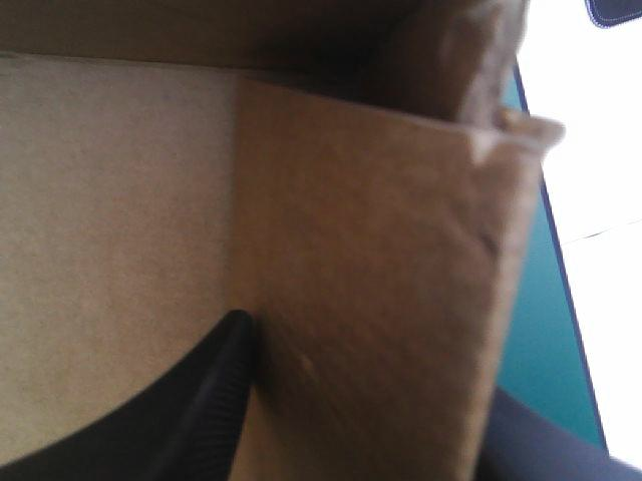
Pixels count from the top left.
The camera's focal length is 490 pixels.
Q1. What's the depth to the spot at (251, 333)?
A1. Roughly 11.6 cm.

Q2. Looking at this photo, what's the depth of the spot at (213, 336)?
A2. Roughly 10.2 cm.

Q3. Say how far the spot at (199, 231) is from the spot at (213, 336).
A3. Roughly 8.9 cm.

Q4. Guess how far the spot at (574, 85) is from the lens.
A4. Roughly 27.9 cm.

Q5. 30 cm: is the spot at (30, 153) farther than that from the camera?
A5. No.

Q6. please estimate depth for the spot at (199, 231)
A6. Roughly 18.6 cm.

